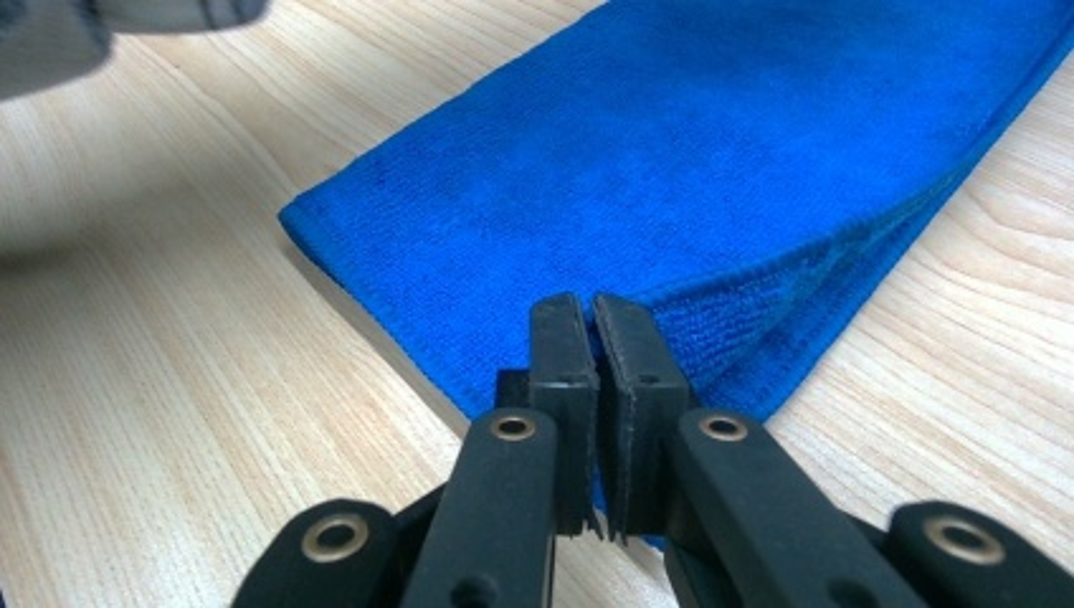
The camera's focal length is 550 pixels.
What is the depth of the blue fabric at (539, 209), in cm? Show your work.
True size ≈ 20.1 cm
Edge pixels: (284, 209), (935, 209)
Size in pixels = 935 − 284 = 651 px
Distance from the camera = focal length × true size ÷ size in pixels = 550 × 20.1 ÷ 651 = 17.0 cm
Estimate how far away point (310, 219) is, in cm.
17.7
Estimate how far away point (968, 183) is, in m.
0.168
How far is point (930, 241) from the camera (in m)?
0.158
